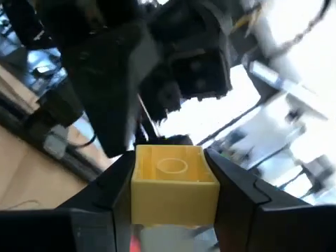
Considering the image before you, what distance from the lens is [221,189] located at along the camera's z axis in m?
0.081

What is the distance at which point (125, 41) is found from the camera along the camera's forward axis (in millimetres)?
130

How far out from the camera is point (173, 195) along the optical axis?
84 millimetres

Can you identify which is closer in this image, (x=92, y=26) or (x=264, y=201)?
(x=264, y=201)

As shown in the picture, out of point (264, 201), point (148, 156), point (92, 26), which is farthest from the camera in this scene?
point (92, 26)

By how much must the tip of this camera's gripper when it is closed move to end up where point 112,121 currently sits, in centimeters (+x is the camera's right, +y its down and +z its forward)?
(-3.0, -2.1, 0.1)

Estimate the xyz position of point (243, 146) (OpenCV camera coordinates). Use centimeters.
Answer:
(125.6, 34.8, 394.4)

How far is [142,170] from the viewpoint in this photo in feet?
0.315

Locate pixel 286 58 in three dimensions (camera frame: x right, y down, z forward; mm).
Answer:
(1861, -1054, 3722)

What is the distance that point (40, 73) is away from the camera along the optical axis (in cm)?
197.0

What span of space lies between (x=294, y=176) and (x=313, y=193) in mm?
348

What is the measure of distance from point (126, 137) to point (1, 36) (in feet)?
8.005

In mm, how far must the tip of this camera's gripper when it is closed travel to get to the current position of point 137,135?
97

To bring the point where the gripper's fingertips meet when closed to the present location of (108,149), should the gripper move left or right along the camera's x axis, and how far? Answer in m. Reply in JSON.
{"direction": "left", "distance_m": 0.030}

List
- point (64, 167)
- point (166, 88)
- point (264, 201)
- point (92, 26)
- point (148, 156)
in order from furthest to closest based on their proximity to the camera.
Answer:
point (64, 167) > point (166, 88) > point (92, 26) > point (148, 156) > point (264, 201)

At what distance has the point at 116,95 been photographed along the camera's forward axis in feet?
0.391

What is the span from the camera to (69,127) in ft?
2.157

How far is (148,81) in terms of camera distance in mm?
182

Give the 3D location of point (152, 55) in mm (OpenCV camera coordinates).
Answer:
(-10, -44, 141)

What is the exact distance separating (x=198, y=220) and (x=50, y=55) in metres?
2.690

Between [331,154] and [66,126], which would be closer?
[66,126]

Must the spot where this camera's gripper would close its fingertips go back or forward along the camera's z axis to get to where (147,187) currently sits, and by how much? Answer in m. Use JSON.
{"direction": "back", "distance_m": 0.027}

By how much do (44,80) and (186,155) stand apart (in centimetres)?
211.3

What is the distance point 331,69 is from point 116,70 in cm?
416.1

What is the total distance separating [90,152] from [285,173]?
13.105ft

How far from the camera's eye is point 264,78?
3722 millimetres

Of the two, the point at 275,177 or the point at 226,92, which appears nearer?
the point at 226,92
